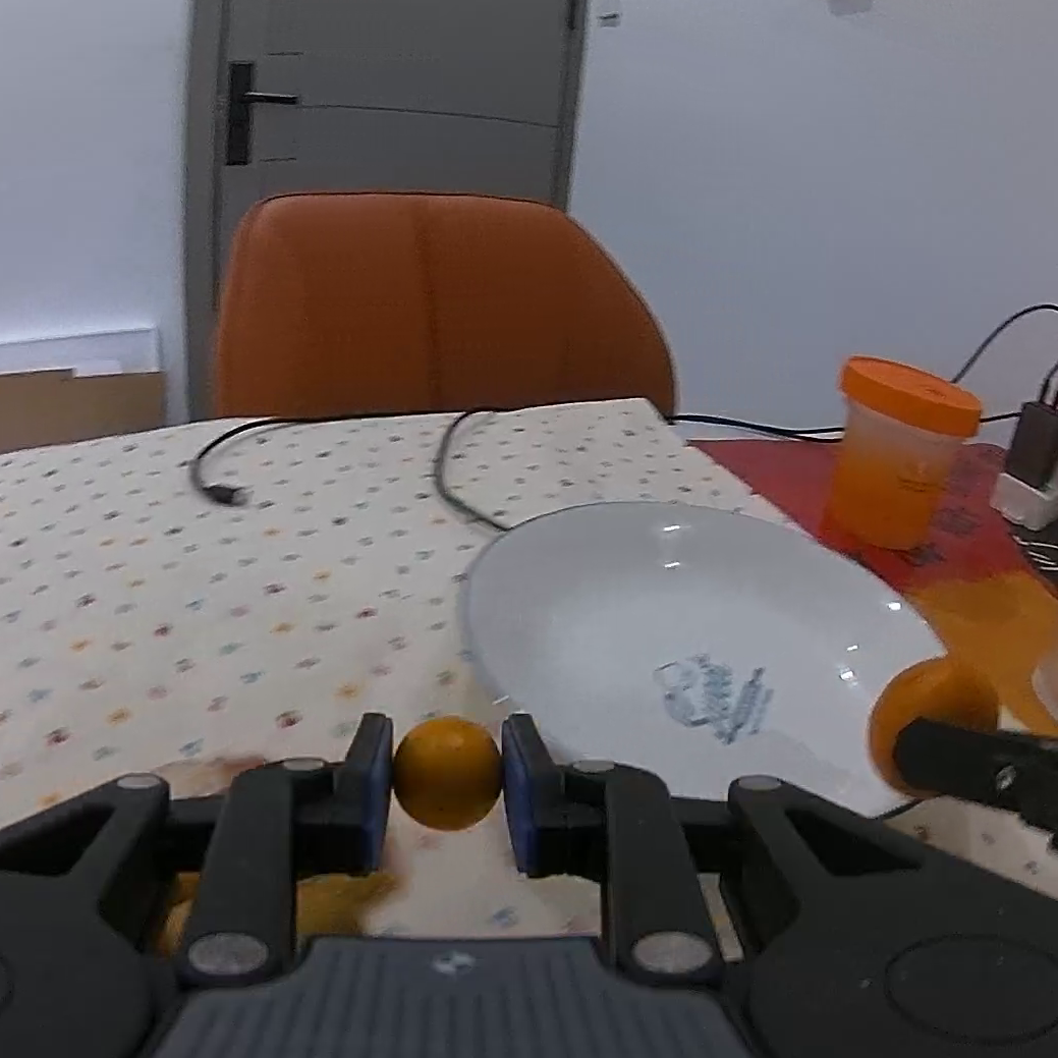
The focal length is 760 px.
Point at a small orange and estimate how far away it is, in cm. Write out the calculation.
Pixel: (445, 771)
Edge pixels: (447, 716), (447, 830)
Apparent size = 830 − 716 = 114 px
Physical size ≈ 2.1 cm
Distance = focal length × physical size ÷ apparent size = 760 × 2.1 ÷ 114 = 14.0 cm
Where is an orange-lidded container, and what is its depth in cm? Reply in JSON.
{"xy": [908, 422], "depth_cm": 38.8}
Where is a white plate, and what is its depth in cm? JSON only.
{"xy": [700, 647], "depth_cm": 31.5}
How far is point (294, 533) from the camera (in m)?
0.384
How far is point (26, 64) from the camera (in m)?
1.137
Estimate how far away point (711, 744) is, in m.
0.264
